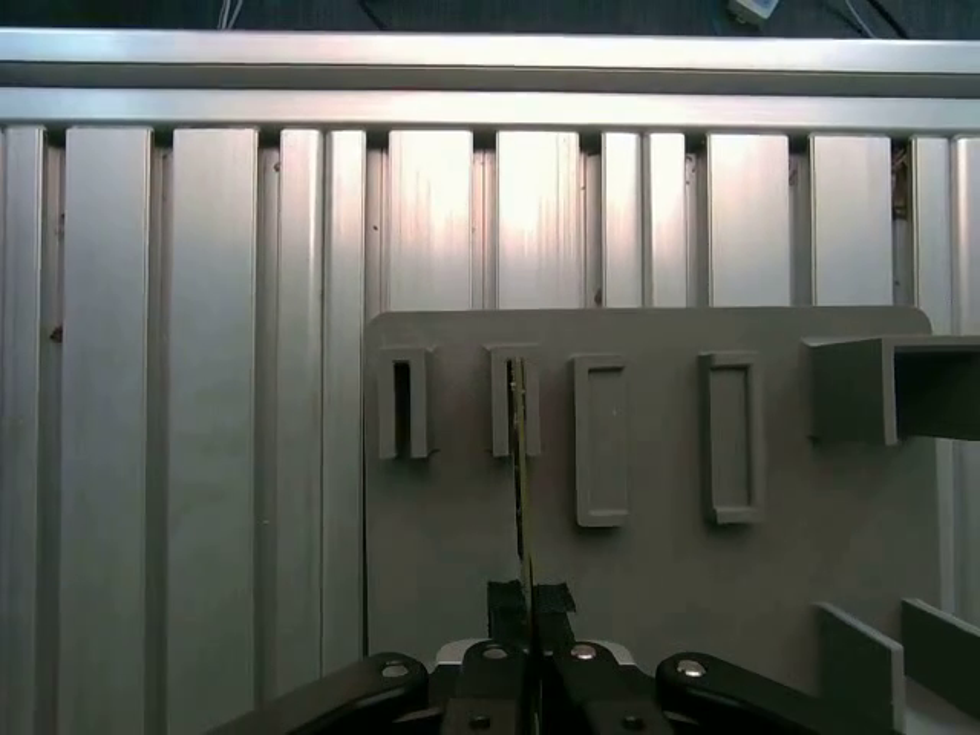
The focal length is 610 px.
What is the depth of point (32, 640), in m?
0.217
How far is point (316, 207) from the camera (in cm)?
22.6
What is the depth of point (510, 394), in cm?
20.3
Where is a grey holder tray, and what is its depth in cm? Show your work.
Pixel: (732, 473)
Edges: (366, 517), (936, 517)
Size in pixels = 936 - 366 = 570 px
True size: about 20.7 cm
Distance = focal length * true size / size in pixels = 610 * 20.7 / 570 = 22.2 cm
